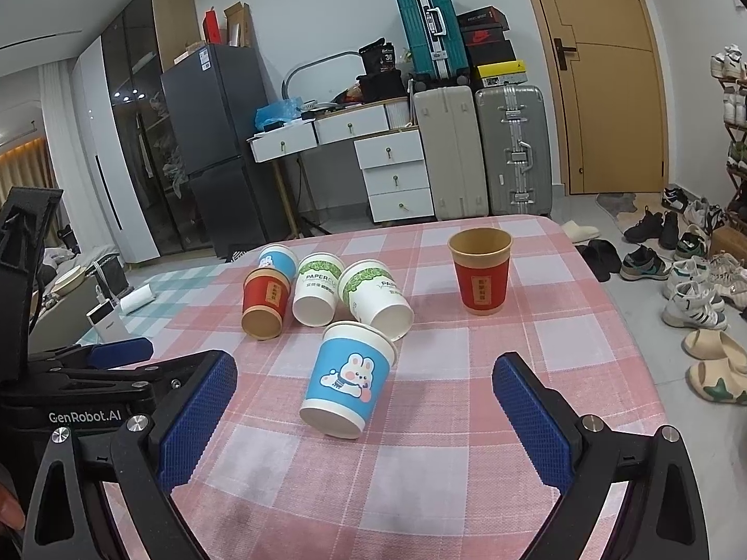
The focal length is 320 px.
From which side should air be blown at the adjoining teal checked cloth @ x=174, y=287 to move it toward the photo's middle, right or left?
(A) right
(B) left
B
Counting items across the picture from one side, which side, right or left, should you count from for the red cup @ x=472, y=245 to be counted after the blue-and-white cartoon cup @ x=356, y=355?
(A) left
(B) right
A
